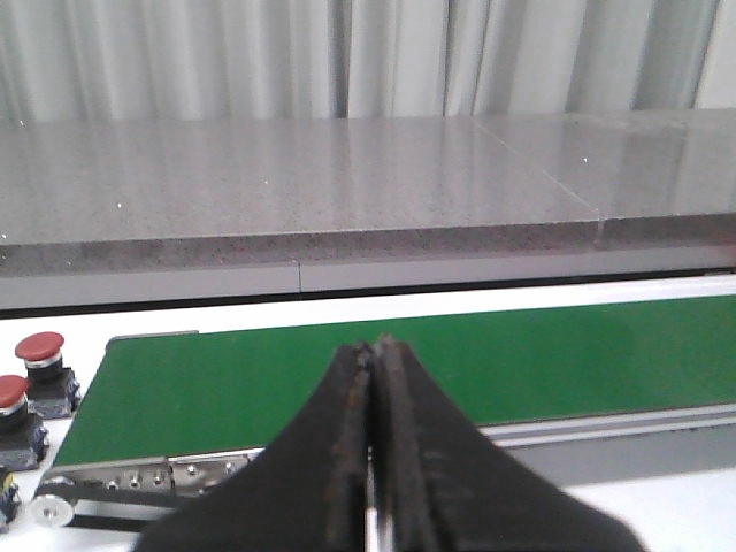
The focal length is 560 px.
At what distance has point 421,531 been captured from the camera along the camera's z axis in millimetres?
65

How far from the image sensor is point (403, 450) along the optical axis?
0.257ft

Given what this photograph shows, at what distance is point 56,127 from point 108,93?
123 mm

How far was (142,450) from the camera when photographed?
38.6 centimetres

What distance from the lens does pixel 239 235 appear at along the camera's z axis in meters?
0.651

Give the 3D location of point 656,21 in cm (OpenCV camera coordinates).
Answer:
(63.6, -50.8, 126.0)

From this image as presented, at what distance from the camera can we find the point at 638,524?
0.410 metres

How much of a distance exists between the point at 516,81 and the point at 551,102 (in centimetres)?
9.7

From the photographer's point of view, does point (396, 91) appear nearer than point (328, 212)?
No

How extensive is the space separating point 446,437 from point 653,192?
31.27 inches

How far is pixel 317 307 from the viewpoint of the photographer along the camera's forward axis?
26.90 inches

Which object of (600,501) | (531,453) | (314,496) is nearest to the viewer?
(314,496)

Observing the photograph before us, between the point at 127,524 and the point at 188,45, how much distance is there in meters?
1.004

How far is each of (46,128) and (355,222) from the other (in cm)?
80.4

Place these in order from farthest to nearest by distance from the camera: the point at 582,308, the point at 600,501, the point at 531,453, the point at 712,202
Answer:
the point at 712,202 → the point at 582,308 → the point at 531,453 → the point at 600,501

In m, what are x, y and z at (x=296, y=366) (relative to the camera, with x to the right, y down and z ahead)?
(-0.061, 0.097, 0.472)

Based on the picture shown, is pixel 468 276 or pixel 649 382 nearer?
pixel 649 382

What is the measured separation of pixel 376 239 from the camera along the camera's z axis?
2.200ft

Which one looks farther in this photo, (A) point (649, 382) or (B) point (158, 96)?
(B) point (158, 96)

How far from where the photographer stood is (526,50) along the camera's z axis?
1261 millimetres

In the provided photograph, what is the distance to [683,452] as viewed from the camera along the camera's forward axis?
0.470 metres

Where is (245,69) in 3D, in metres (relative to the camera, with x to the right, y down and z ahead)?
(-0.262, -0.384, 1.202)

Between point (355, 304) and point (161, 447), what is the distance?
332 millimetres
